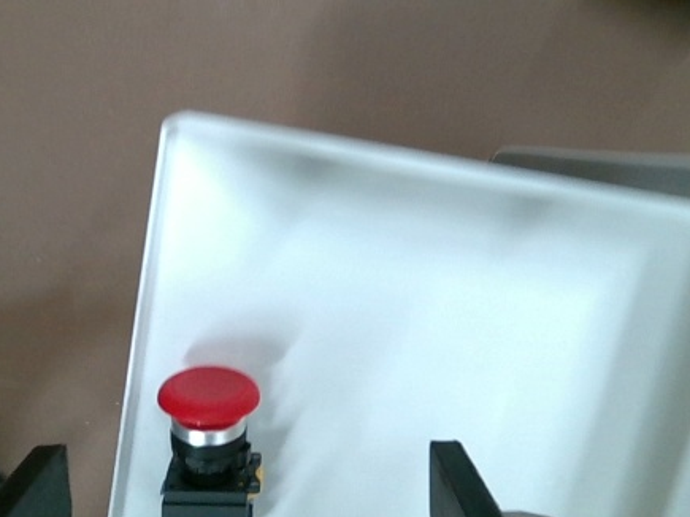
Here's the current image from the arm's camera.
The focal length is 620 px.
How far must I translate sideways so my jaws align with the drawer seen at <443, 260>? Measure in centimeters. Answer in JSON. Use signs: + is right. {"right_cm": 7.4}
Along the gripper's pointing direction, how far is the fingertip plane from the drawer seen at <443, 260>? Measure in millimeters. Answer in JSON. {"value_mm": 91}
